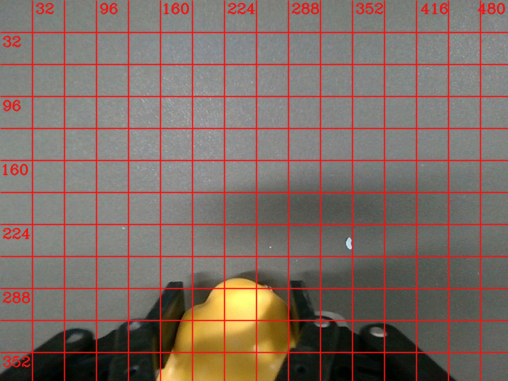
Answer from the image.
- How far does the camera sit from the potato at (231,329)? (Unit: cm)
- 13.3cm
